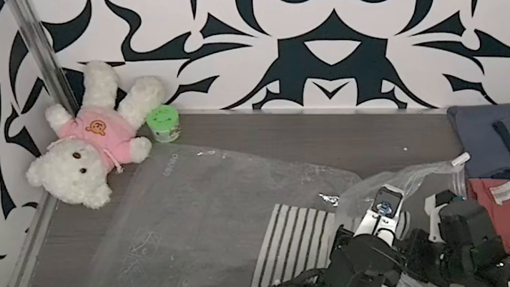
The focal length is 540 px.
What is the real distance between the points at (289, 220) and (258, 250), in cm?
8.8
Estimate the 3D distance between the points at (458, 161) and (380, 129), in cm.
28.2
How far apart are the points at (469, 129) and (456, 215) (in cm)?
48.6
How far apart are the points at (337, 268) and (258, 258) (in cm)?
39.4
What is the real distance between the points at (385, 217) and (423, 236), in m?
0.17
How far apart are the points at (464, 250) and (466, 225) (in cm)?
3.2
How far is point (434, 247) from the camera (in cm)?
81.0
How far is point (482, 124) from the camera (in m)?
1.17
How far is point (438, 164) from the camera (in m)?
0.96
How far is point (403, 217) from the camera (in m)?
0.97
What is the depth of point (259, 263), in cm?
97.4
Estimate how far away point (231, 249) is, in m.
0.99
